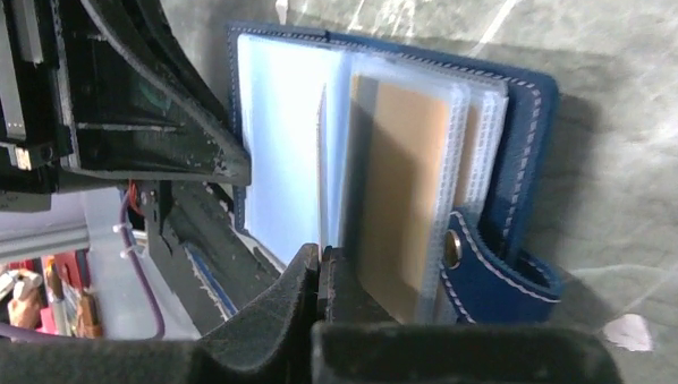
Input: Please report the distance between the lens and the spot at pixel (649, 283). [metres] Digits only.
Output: 0.107
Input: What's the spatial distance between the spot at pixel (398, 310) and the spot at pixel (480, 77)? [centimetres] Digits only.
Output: 7.7
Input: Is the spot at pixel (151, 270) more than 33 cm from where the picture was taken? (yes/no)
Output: yes
